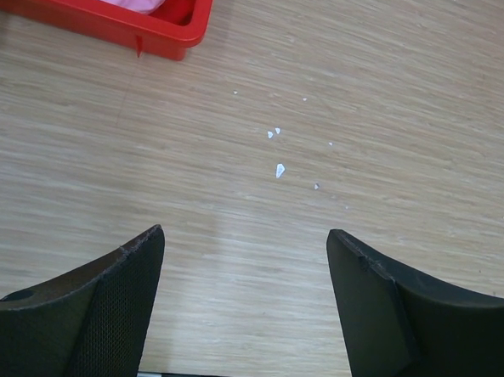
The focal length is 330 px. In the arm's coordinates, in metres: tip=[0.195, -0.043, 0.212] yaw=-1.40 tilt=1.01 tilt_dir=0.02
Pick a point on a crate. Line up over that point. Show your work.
Crate: pixel (61, 8)
Spot straight below the gripper: (203, 233)
Error right in the image ≈ -0.122 m
Error up in the image ≈ 0.177 m
Image right, in the arm's axes = (cos(yaw), sin(yaw)) = (cos(-1.40), sin(-1.40)) = (0.170, -0.985)
Image up, in the arm's axes = (-sin(yaw), cos(yaw)) = (0.985, 0.170)
Move = error right · image right + error up · image up = -0.122 · (0.170, -0.985) + 0.177 · (0.985, 0.170) = (0.154, 0.150) m
New position = tip + move = (0.195, -0.043) + (0.154, 0.150) = (0.349, 0.107) m
Length of the move = √(0.154² + 0.150²) = 0.215 m
Lined up already (within 0.02 m)? 0.215 ≥ 0.02, so no
